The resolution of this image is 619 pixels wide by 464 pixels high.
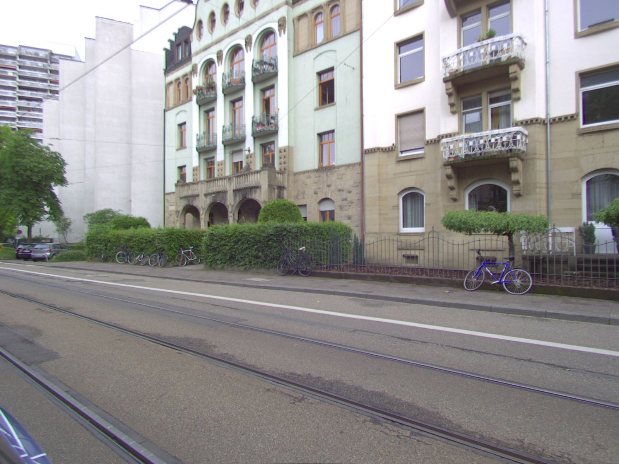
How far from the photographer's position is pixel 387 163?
62.7 feet

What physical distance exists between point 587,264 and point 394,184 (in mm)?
9158

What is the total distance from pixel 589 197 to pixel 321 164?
12888 millimetres

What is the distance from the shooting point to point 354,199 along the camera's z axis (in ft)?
66.3

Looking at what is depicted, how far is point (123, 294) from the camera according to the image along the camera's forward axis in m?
10.9

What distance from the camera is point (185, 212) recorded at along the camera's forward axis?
28107 millimetres

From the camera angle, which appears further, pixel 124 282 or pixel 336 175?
pixel 336 175

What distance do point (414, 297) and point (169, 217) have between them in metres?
27.2

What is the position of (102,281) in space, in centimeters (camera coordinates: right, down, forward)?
(-809, 187, 1520)

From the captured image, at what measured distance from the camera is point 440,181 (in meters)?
16.9

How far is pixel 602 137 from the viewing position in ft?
44.3

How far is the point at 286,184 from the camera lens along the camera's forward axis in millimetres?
22757

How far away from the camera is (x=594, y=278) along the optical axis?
10.8m

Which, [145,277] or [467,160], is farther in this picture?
[145,277]

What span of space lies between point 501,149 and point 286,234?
28.7 ft

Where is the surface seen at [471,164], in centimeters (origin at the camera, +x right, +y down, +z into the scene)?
(661, -267, 1565)

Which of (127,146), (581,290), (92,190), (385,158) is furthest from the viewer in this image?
(92,190)

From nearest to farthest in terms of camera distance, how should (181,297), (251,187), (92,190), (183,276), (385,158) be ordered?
(181,297) → (183,276) → (385,158) → (251,187) → (92,190)

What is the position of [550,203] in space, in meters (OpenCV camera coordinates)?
(9.09, -1.04, 14.48)

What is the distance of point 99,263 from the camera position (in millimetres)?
25957

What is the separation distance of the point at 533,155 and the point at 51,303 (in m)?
16.3

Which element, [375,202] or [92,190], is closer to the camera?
[375,202]

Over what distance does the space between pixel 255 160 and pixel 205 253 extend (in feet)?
21.8
